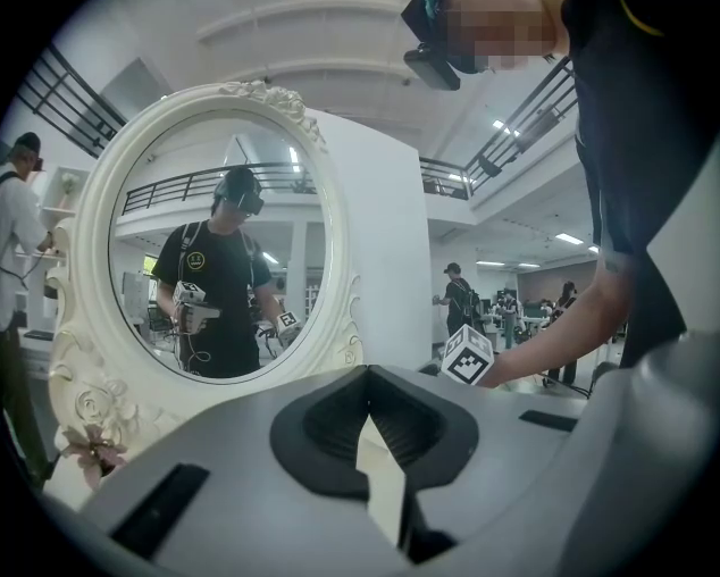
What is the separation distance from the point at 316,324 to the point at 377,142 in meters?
1.183

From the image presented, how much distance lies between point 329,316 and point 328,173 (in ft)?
1.345

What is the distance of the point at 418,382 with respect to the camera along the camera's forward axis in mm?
81

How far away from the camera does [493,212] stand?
2454 millimetres

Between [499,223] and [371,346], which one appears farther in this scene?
[499,223]

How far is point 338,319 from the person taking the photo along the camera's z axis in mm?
433

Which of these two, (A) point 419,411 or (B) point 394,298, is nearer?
(A) point 419,411

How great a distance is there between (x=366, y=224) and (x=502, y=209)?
116.42 inches

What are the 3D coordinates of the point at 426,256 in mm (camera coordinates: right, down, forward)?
(377, -184, 924)

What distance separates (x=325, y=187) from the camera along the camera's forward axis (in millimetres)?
455

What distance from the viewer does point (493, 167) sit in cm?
241.3

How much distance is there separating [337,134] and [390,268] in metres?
0.914

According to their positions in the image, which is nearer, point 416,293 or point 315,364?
point 315,364

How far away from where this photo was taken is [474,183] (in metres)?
3.030

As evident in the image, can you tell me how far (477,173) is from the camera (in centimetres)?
287.6

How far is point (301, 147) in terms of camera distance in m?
0.387

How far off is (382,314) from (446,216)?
3.003 m

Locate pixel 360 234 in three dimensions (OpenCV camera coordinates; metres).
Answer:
(0.002, -0.266, 0.818)

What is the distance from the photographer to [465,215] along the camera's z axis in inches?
115.28

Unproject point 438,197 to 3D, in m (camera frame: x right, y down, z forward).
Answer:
(1.528, -1.773, 2.901)

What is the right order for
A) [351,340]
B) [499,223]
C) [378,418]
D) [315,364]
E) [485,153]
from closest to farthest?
[378,418] < [315,364] < [351,340] < [485,153] < [499,223]

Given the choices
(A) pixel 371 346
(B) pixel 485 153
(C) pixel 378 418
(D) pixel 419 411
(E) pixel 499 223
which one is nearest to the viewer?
(D) pixel 419 411

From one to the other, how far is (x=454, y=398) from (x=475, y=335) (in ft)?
0.896
